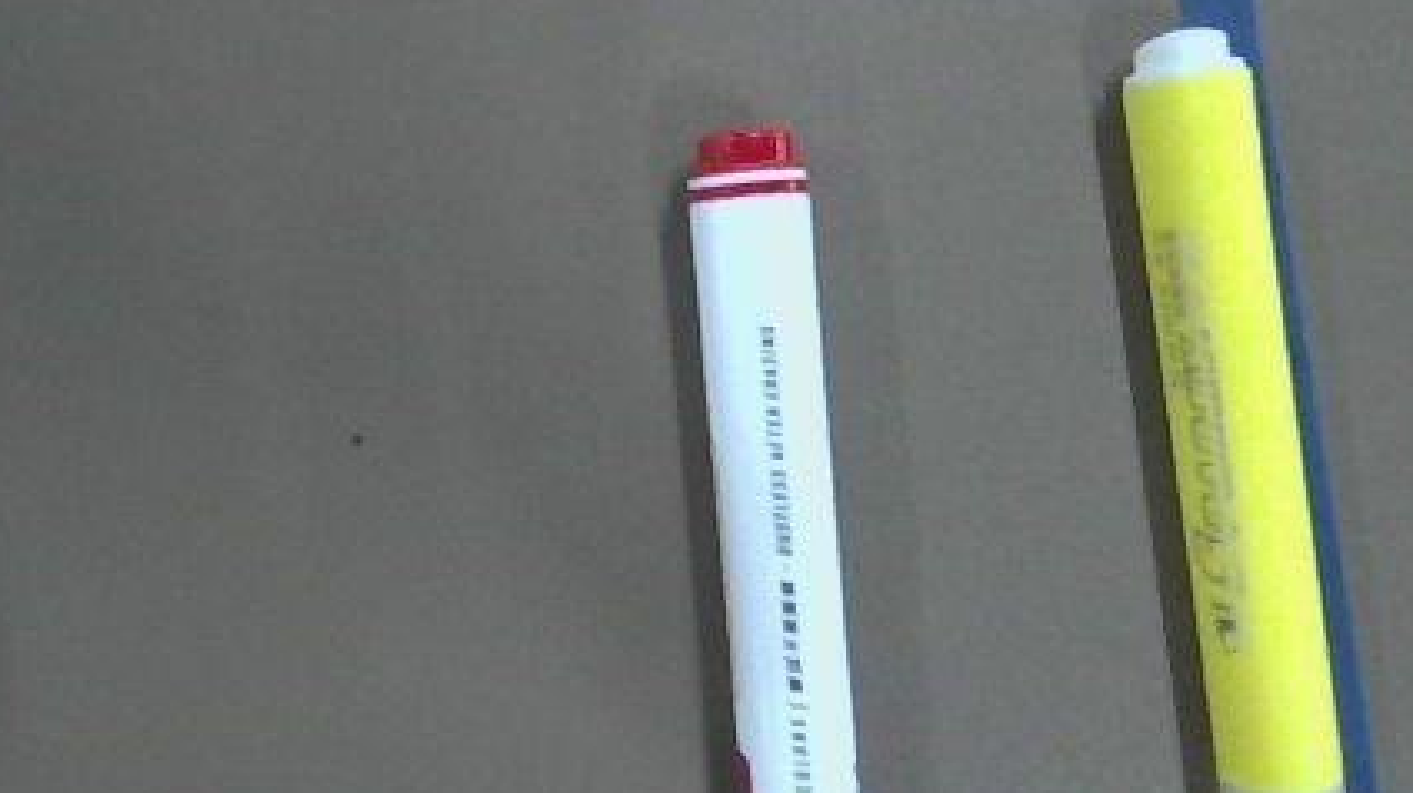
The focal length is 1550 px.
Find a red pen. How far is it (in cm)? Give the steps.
Pixel: (754, 248)
Edges: (728, 623), (841, 613)
Size in pixels = √((841 - 728)² + (623 - 613)²) = 113 px
Actual size ≈ 1.5 cm
Distance from the camera = focal length × actual size / size in pixels = 1550 × 1.5 / 113 = 20.6 cm
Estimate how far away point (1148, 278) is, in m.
0.21
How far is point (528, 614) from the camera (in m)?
0.21
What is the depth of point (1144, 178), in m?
0.20
